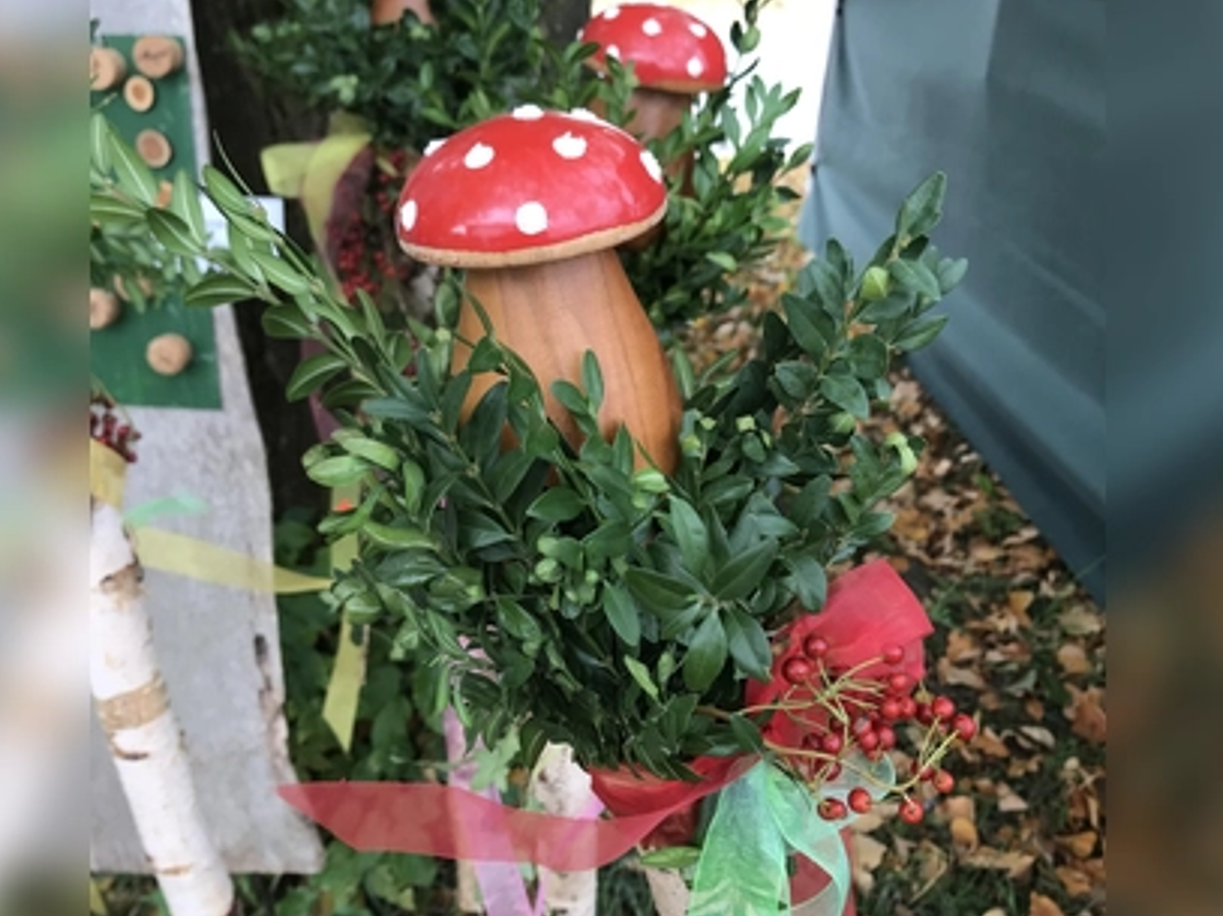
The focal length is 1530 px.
Distance, the wreath of greenery at (584, 521) to the spot at (632, 394) (cm)? Leave out the unit.

10

Estimate depth: the wooden mushroom stem at (572, 331). In cm, please. Leave out the unit.

88

Camera distance of the wreath of greenery at (584, 521) (cm)? Leave out the unit.

84

For this image, is the ceramic mushroom at (551, 256) less than 40 centimetres away from the camera? Reply YES or NO.

NO

What depth does the camera see the white-spotted red mushroom cap at (530, 190) at (cm)? Leave out the unit.

83

I'd like the distance from the camera to the spot at (503, 160). In cm, please. Leave out the unit.

84

